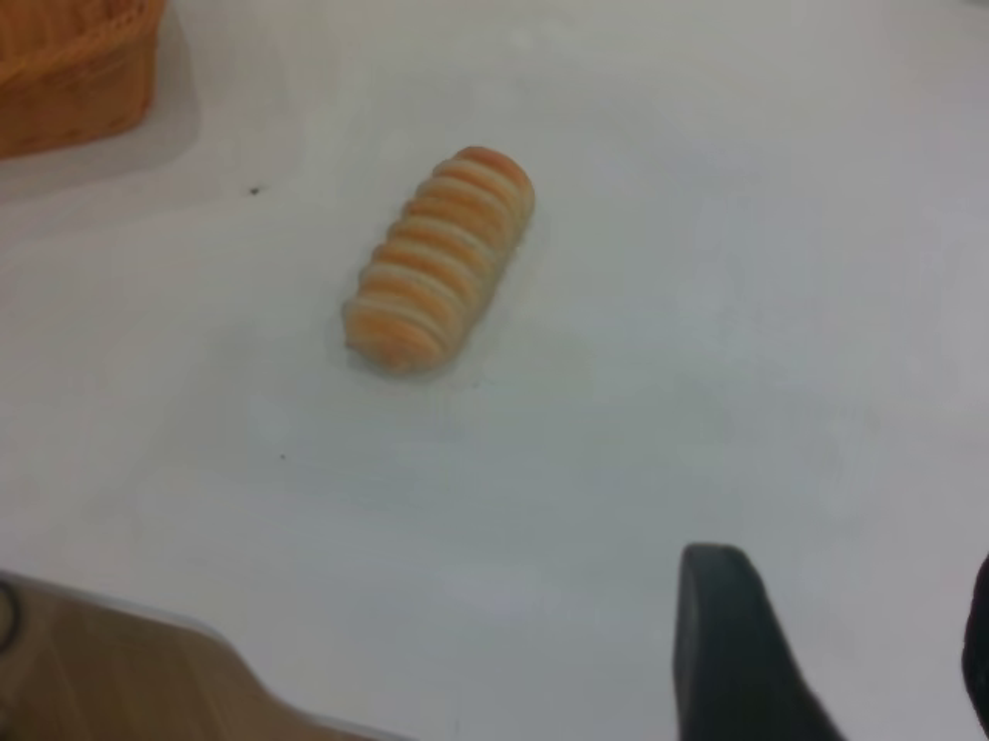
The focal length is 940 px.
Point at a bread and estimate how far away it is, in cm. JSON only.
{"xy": [427, 286], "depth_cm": 46.9}
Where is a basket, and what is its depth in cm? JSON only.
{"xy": [78, 57], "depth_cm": 47.7}
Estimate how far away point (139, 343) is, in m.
0.489
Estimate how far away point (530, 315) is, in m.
0.517
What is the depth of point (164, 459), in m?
0.457
